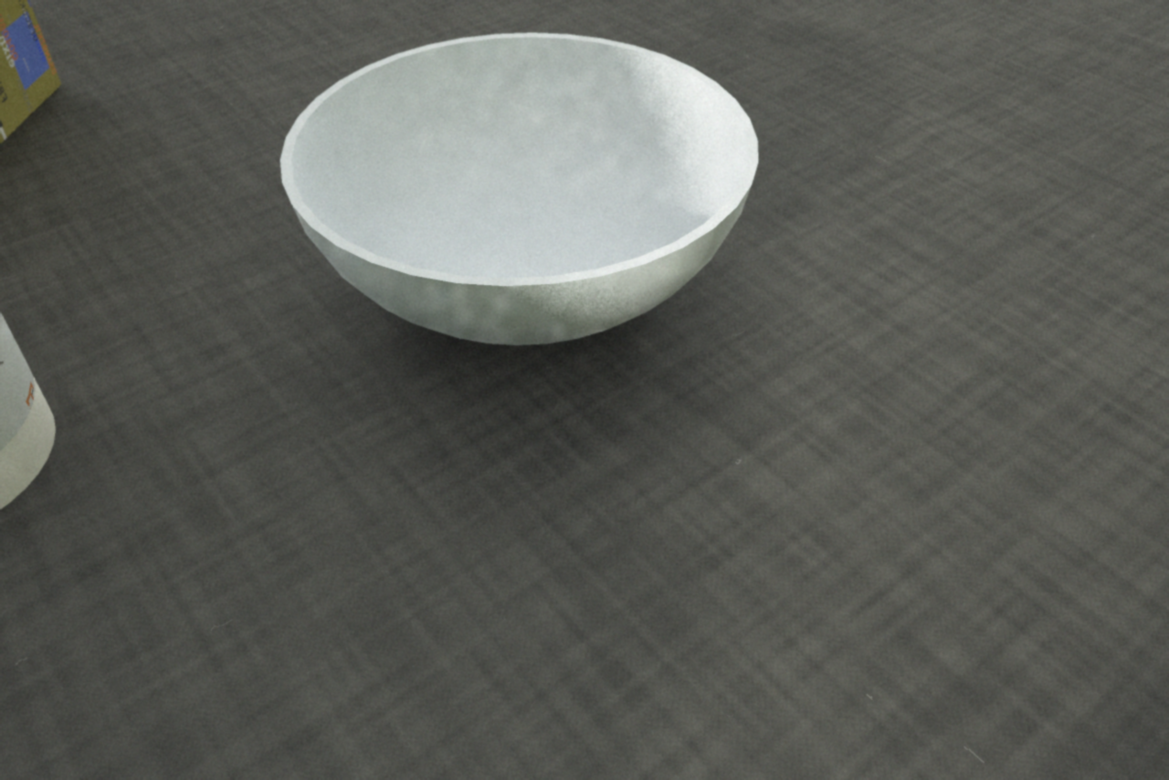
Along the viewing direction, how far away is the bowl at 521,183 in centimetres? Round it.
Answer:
35
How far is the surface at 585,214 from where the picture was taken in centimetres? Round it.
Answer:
34
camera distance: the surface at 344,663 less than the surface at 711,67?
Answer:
Yes
